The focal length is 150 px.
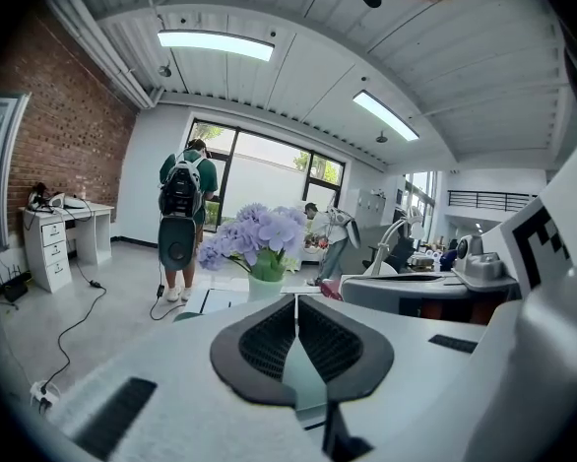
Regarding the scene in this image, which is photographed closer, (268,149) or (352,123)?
(352,123)

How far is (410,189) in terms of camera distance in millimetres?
3932

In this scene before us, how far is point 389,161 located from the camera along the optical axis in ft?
10.079

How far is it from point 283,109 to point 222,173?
5.384ft

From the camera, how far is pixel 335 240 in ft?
6.669

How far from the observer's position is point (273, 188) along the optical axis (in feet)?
9.804

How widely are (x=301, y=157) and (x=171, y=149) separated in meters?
2.581

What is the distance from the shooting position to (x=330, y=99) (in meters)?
1.694

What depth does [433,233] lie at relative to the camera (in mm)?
4657

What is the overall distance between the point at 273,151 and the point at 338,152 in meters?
1.451

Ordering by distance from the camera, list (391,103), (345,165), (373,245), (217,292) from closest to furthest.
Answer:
(217,292), (391,103), (373,245), (345,165)

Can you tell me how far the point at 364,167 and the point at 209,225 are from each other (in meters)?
3.755

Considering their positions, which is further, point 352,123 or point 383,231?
point 383,231

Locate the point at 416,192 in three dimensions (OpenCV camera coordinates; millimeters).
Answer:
(4478, -1295, 4079)

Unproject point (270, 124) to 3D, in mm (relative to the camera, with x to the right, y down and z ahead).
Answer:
(-367, -2028, 2453)

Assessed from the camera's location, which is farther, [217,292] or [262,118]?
[262,118]

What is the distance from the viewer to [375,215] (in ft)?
9.998

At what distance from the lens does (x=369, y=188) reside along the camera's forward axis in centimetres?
338.3

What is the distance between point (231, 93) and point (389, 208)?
14.094ft

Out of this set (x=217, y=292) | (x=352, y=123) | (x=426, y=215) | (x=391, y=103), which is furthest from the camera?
(x=426, y=215)

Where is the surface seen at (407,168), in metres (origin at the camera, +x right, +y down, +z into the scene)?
(2.843, -1.466, 2.798)

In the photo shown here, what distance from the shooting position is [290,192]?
3123 millimetres

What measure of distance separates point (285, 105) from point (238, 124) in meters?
0.965
